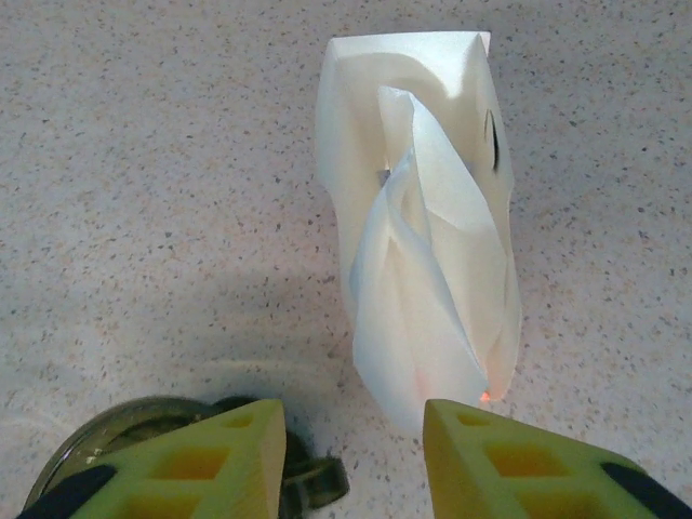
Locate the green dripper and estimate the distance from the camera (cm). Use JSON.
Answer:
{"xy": [95, 438], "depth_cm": 16.4}

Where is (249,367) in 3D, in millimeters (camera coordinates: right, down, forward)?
(-57, 60, 247)

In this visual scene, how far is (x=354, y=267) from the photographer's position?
158 millimetres

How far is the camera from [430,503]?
22.1 centimetres

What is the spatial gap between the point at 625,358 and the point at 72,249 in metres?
0.340

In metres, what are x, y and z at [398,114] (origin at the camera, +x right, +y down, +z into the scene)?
(0.017, -0.051, 0.143)

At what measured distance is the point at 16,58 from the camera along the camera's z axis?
31.5 centimetres

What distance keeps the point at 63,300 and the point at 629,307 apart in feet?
1.118

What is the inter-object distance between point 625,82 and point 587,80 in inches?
0.91

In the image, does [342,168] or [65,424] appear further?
[65,424]

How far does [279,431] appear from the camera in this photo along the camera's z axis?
88 mm

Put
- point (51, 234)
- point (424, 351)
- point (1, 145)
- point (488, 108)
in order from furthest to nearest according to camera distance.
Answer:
point (1, 145) → point (51, 234) → point (424, 351) → point (488, 108)

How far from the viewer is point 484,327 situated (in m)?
0.153

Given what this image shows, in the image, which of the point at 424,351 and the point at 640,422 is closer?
the point at 424,351

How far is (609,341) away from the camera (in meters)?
0.233

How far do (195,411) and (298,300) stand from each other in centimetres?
10.2

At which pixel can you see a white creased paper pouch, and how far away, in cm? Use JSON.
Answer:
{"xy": [422, 249], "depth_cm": 14.8}

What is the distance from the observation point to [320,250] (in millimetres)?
260

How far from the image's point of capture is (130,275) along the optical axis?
0.874ft
